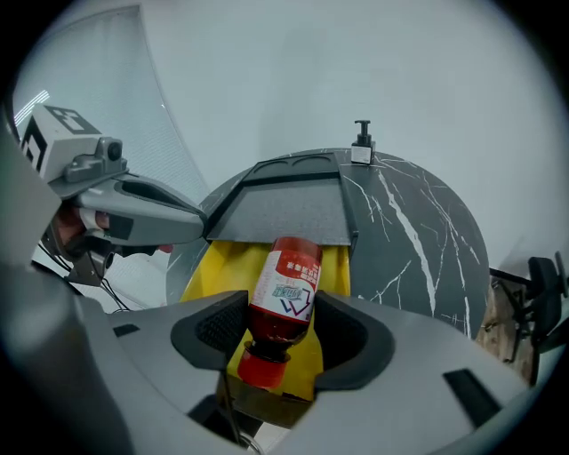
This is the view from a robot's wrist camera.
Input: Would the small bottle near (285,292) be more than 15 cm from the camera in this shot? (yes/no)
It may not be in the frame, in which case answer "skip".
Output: no
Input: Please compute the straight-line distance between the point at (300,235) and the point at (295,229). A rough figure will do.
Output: 1 cm
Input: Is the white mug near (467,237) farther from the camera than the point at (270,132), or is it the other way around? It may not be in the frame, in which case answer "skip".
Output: skip
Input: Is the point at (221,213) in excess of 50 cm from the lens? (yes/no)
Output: no
